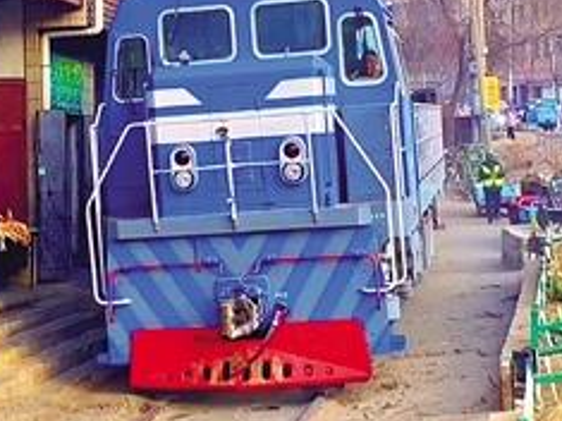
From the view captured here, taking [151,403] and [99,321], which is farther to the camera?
[99,321]

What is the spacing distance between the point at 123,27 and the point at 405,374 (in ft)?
13.8

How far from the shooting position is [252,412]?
13105 millimetres

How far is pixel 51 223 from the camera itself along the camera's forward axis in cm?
1813

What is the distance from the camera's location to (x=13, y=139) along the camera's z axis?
57.3ft

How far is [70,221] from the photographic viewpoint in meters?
18.7

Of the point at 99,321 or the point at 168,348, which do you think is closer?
the point at 168,348

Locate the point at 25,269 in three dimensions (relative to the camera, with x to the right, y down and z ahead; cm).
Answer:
(-293, 68, 1723)

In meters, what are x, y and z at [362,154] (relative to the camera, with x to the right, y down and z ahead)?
(0.68, -0.48, 13.05)

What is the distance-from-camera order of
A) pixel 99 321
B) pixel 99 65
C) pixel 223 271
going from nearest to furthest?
pixel 223 271 < pixel 99 321 < pixel 99 65

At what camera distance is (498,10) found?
65.4m

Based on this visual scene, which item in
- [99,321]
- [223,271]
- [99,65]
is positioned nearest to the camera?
[223,271]

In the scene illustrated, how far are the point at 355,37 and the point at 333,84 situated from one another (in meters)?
0.61

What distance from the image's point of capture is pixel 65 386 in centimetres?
1399

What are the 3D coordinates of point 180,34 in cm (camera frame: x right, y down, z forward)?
(-93, -163, 1394)

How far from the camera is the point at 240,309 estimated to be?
41.3 ft

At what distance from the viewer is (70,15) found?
1844 cm

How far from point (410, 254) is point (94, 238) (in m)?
2.88

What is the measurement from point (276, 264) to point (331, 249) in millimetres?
471

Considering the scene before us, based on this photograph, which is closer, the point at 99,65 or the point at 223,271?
the point at 223,271

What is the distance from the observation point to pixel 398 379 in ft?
46.9

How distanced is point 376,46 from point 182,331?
3089 mm

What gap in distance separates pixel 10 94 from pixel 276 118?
5.44 m
